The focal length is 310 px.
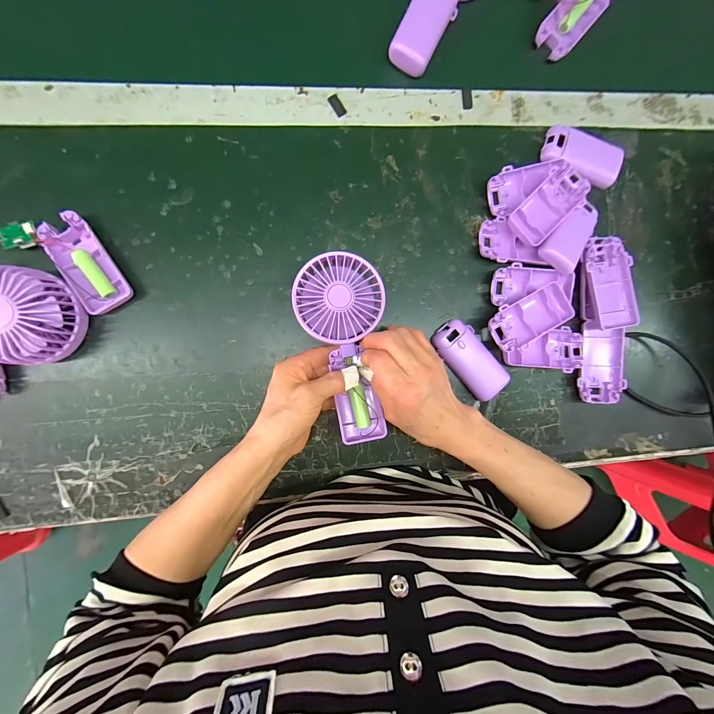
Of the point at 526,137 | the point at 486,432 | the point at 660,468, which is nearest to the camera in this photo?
the point at 486,432

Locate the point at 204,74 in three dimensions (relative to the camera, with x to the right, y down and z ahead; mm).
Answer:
(-260, -482, 521)

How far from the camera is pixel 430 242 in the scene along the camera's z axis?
0.340 metres

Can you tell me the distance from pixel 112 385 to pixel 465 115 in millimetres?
478

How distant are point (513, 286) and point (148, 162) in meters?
0.407

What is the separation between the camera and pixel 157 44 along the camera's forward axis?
468 millimetres

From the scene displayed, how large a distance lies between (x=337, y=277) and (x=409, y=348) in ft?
0.313

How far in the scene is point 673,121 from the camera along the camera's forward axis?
37.5 cm

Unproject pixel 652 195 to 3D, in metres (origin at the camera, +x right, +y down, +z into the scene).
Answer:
(0.363, -0.198, 0.375)

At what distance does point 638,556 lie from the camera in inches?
9.90

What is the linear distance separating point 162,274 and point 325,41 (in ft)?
1.822

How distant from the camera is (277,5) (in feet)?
1.661

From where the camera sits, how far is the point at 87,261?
0.959 ft

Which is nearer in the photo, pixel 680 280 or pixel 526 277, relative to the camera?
pixel 526 277

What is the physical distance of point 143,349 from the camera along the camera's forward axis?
312 millimetres

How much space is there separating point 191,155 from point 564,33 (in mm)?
461

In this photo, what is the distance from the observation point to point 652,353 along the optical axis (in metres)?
0.388

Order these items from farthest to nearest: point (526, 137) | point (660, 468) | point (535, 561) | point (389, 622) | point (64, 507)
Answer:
1. point (660, 468)
2. point (526, 137)
3. point (64, 507)
4. point (535, 561)
5. point (389, 622)

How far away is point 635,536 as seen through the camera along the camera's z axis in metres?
0.251

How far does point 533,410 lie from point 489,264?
0.178 meters

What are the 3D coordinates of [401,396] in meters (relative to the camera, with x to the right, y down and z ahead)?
(0.037, 0.032, 0.250)

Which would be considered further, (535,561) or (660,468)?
(660,468)

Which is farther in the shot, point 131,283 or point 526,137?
point 526,137
